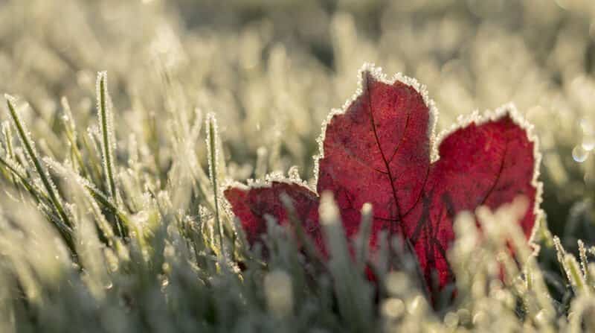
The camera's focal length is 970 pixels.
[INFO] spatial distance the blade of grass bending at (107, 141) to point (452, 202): 0.070 m
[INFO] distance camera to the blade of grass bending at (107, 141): 0.194 m
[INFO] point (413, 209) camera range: 0.194 m
